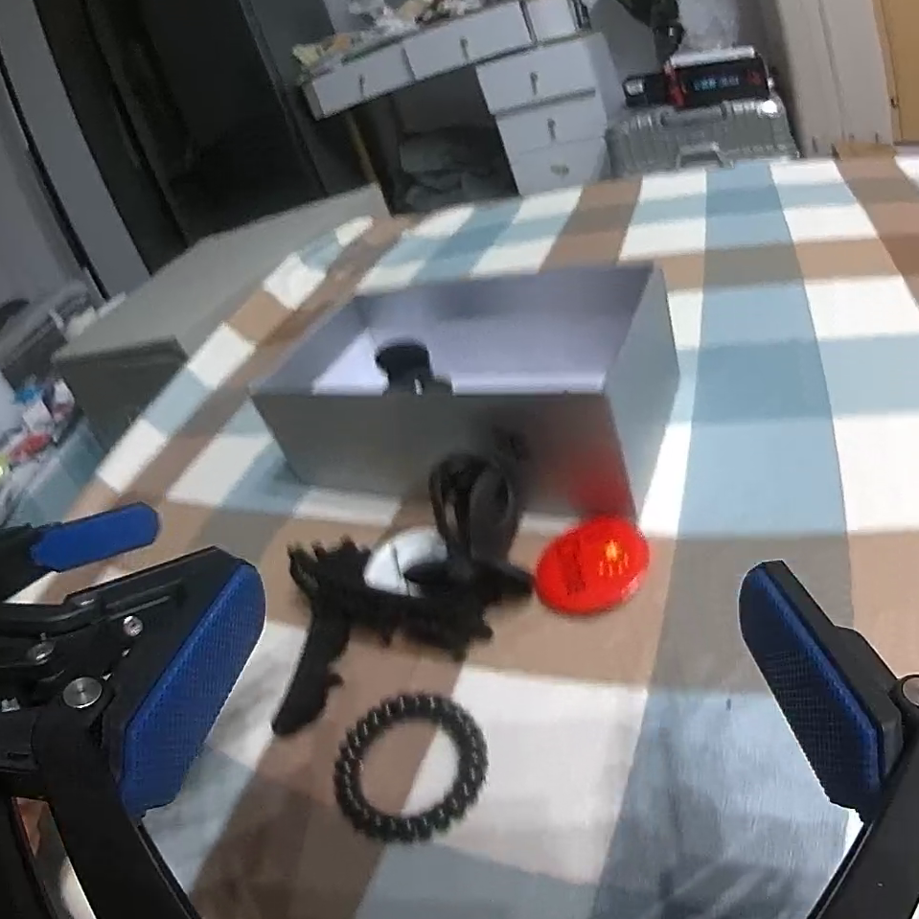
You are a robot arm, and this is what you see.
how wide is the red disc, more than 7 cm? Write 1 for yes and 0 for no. 0
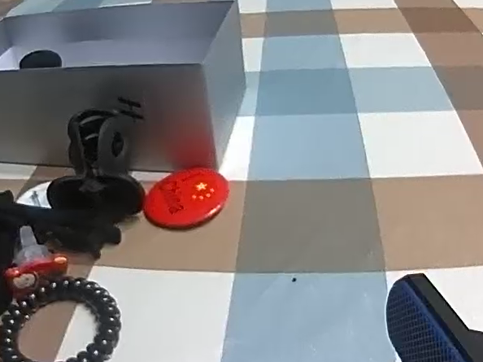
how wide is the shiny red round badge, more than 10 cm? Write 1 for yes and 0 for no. 0
